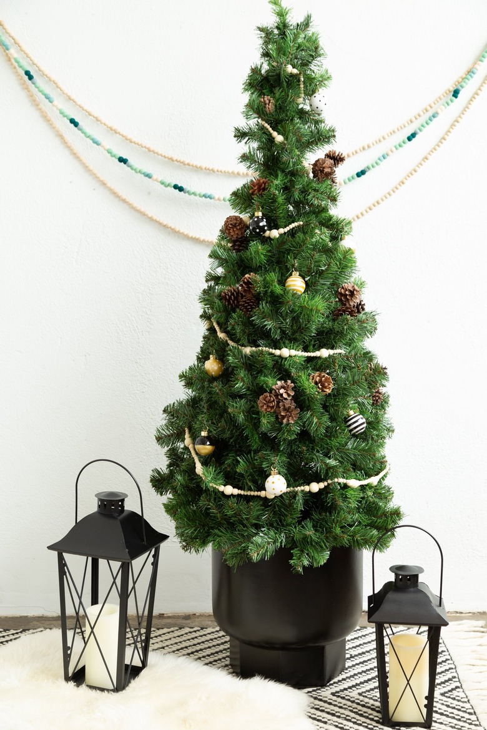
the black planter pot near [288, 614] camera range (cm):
197.7
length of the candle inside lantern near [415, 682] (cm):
17.4
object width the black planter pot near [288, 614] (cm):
29.8
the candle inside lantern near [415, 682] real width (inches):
3.1
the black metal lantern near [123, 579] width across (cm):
19.4
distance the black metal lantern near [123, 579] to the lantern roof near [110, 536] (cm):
9.2
